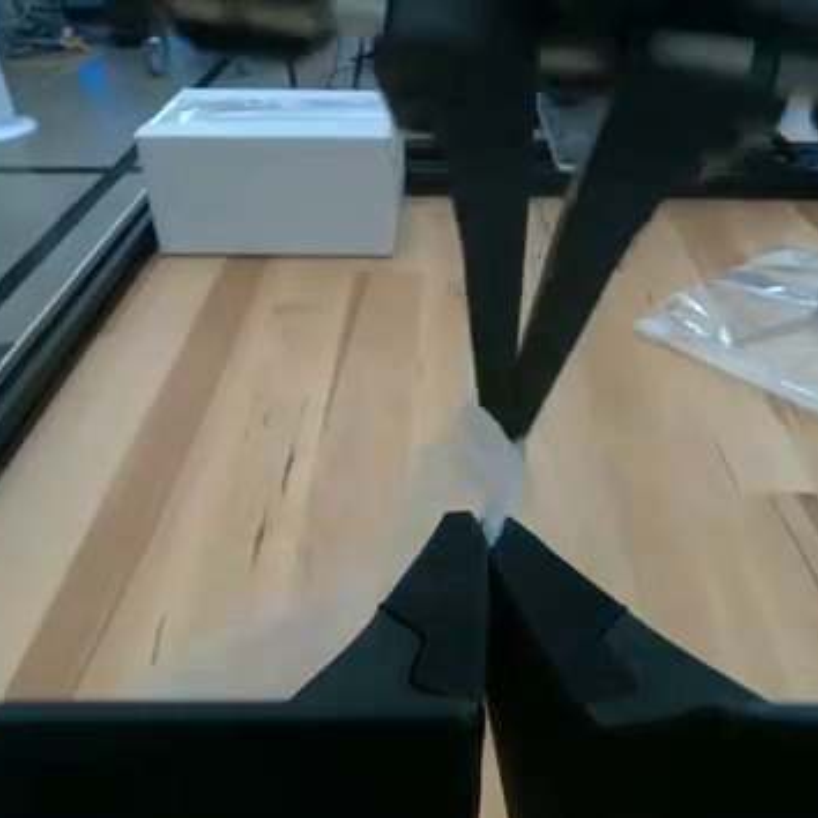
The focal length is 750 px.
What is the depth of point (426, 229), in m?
0.53
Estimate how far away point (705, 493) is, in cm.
32.1
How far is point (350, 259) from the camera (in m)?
0.49
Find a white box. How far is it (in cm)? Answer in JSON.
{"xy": [276, 172], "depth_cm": 46.1}
